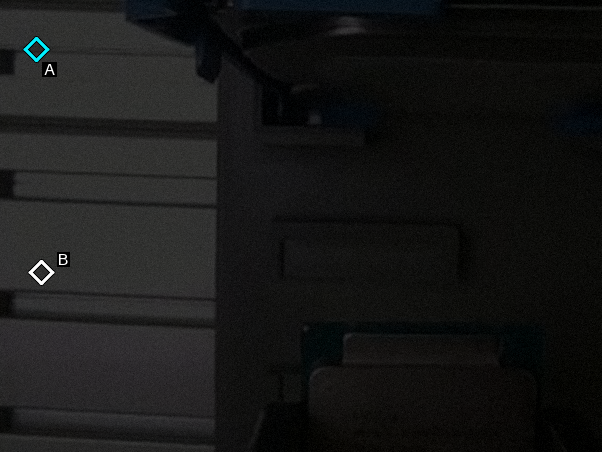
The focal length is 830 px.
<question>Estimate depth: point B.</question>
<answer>27.9 cm</answer>
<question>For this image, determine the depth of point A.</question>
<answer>27.3 cm</answer>
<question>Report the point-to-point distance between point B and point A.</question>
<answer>7.3 cm</answer>
